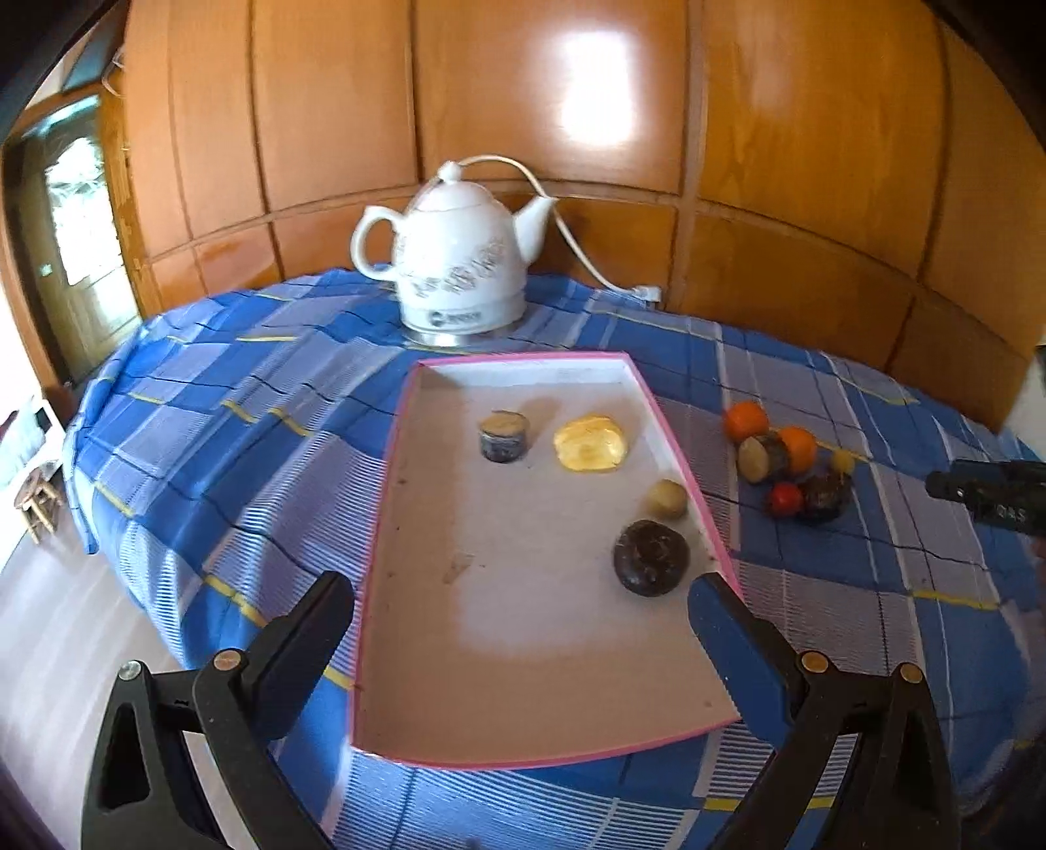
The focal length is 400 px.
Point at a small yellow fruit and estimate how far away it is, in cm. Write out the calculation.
Position in the image: (590, 444)
Opposite edges: (554, 443), (627, 443)
Apparent size = 627 − 554 = 73 px
Physical size ≈ 5.1 cm
Distance from the camera = focal length × physical size / apparent size = 400 × 5.1 / 73 = 27.9 cm
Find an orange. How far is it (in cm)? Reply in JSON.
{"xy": [746, 420], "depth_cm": 29.0}
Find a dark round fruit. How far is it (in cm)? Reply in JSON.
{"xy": [652, 556], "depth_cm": 20.1}
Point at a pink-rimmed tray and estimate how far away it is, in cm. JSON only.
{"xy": [506, 647], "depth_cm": 19.1}
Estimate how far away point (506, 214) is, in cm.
38.2
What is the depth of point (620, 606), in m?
0.206
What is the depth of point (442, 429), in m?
0.317
